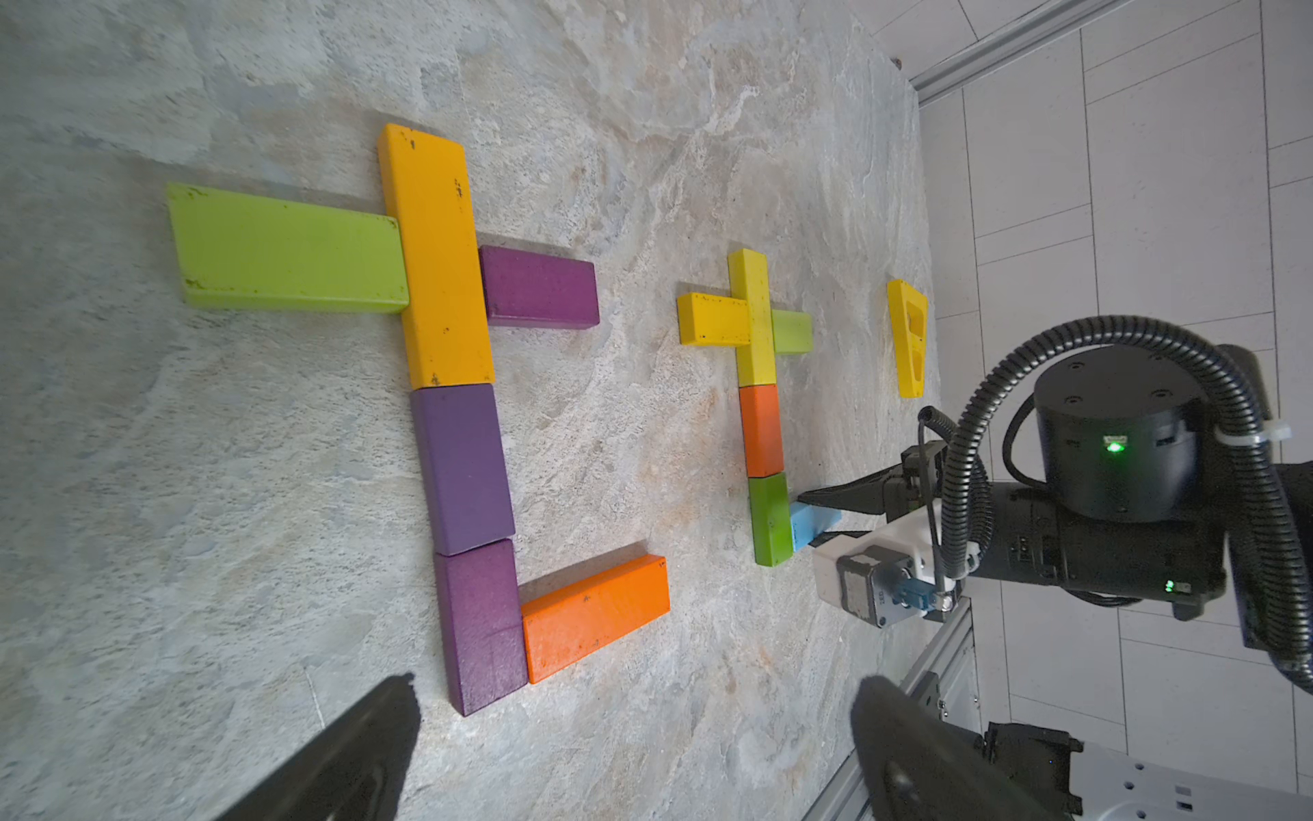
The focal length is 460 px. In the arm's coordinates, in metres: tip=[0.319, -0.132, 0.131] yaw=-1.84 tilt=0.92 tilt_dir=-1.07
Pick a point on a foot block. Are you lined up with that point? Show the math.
Foot block: at (581, 617)
Going straight down, the gripper lands at: (446, 602)
Gap right in the image ~ 0.061 m
Gap up in the image ~ -0.016 m
Image right, in the arm's axes = (cos(yaw), sin(yaw)) = (cos(-1.84), sin(-1.84)) = (-0.266, -0.964)
Image up, in the arm's axes = (-sin(yaw), cos(yaw)) = (0.964, -0.266)
Move = gap right * image right + gap up * image up = 0.061 * (-0.266, -0.964) + (-0.016) * (0.964, -0.266) = (-0.032, -0.055) m
Target = tip + move = (0.319, -0.132) + (-0.032, -0.055) = (0.287, -0.187) m
Length of the move = sqrt((-0.032)**2 + (-0.055)**2) = 0.064 m
Lined up (within 0.02 m)? 0.064 >= 0.02, so no
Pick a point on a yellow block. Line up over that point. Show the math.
Yellow block: at (426, 178)
Going straight down, the gripper lands at: (446, 602)
Gap right in the image ~ -0.017 m
Gap up in the image ~ 0.148 m
Image right, in the arm's axes = (cos(yaw), sin(yaw)) = (cos(-1.84), sin(-1.84)) = (-0.266, -0.964)
Image up, in the arm's axes = (-sin(yaw), cos(yaw)) = (0.964, -0.266)
Move = gap right * image right + gap up * image up = -0.017 * (-0.266, -0.964) + 0.148 * (0.964, -0.266) = (0.147, -0.023) m
Target = tip + move = (0.319, -0.132) + (0.147, -0.023) = (0.466, -0.155) m
Length of the move = sqrt(0.147**2 + (-0.023)**2) = 0.149 m
Already lined up (within 0.02 m)? 0.149 >= 0.02, so no
